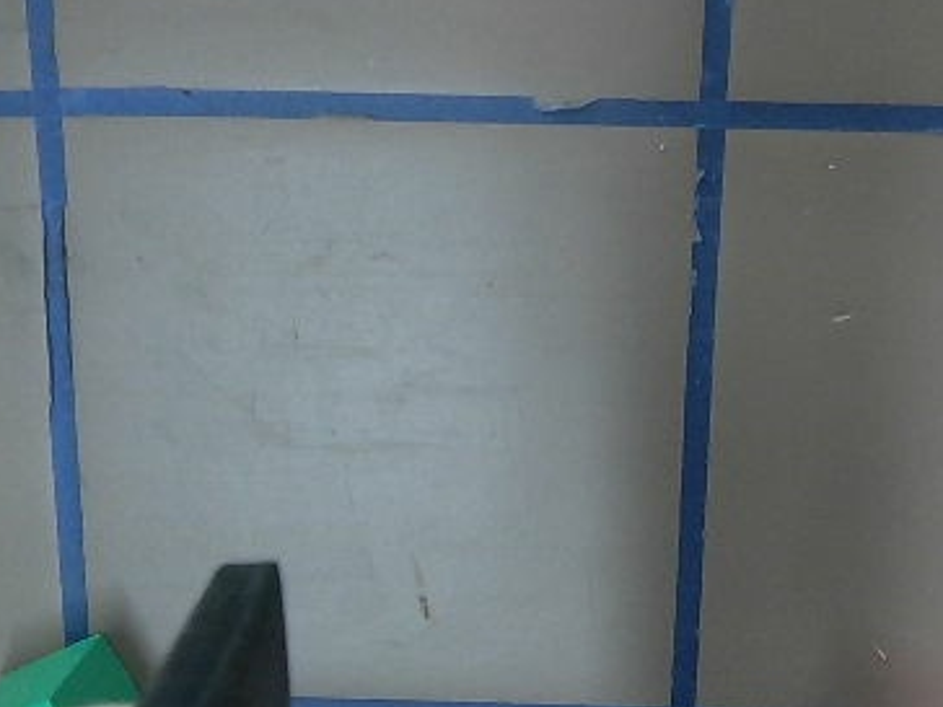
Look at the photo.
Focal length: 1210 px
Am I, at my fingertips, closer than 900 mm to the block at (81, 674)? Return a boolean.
true
